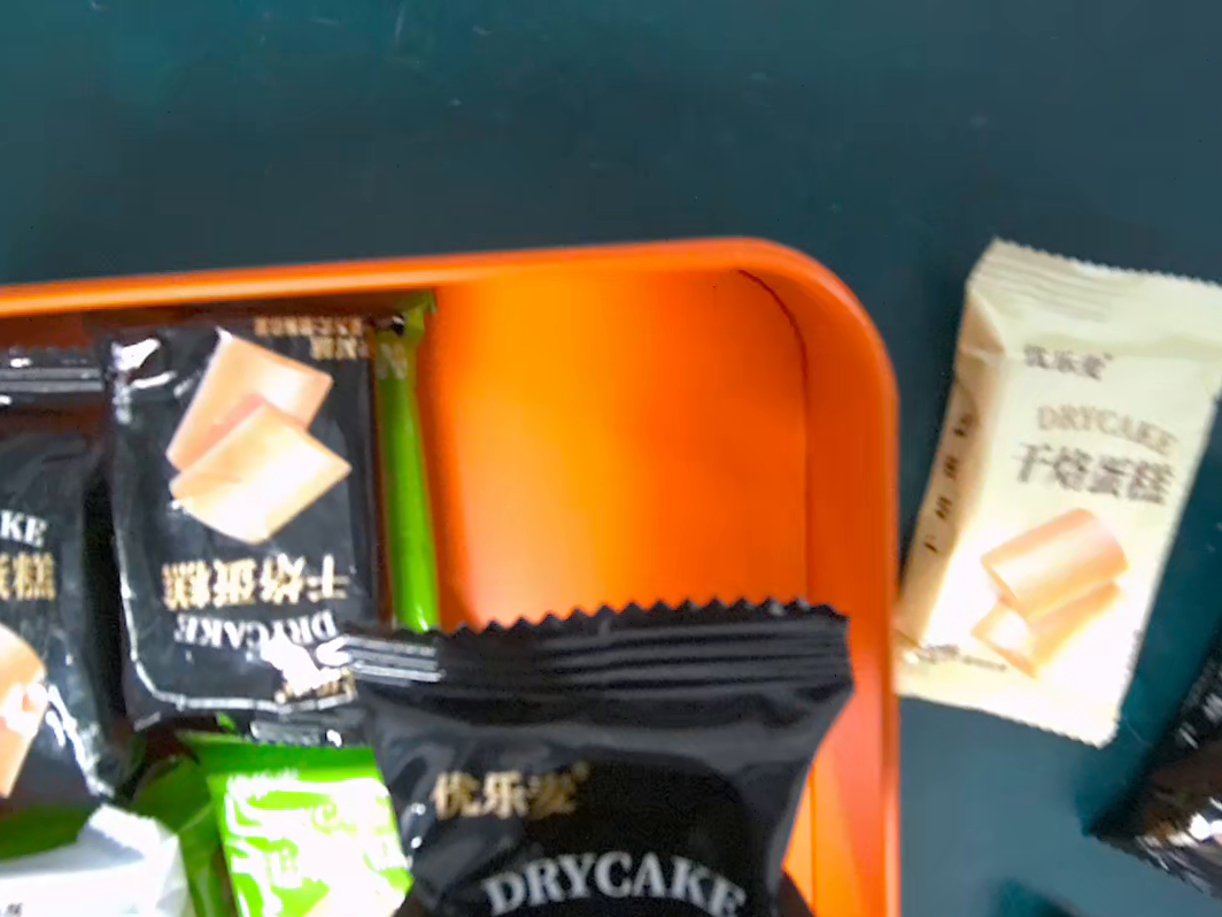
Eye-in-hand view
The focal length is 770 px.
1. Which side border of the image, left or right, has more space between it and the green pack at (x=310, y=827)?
right
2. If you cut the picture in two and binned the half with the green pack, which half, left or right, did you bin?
left
